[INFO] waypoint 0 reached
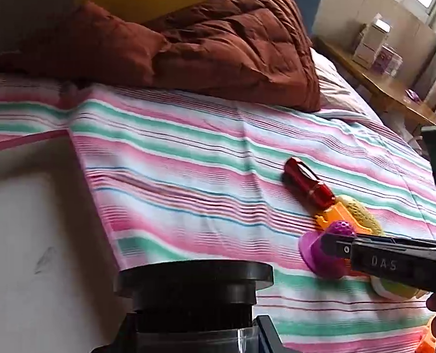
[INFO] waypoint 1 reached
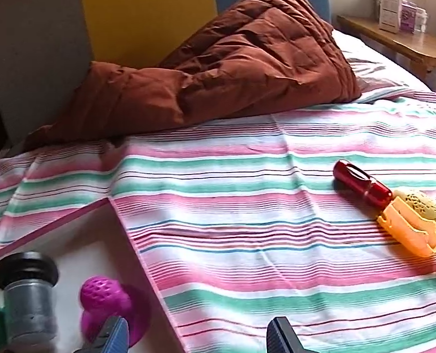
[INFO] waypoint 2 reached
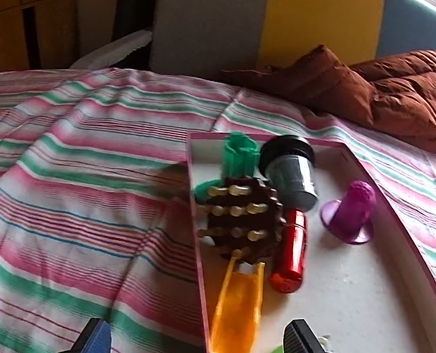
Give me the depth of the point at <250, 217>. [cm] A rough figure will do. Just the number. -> 21
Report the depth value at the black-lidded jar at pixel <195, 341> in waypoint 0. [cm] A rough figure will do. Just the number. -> 8
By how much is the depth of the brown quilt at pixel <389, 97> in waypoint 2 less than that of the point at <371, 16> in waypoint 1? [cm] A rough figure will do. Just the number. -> 66
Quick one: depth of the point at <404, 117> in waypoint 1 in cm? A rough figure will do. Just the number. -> 45
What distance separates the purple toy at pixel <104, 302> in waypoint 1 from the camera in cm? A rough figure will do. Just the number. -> 18
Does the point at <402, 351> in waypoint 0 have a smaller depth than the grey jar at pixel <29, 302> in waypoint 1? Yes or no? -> no
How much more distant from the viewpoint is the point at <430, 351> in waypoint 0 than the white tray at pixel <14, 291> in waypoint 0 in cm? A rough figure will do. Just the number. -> 6
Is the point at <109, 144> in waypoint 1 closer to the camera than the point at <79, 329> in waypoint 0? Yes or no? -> no
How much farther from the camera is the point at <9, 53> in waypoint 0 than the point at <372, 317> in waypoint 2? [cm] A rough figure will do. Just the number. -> 15
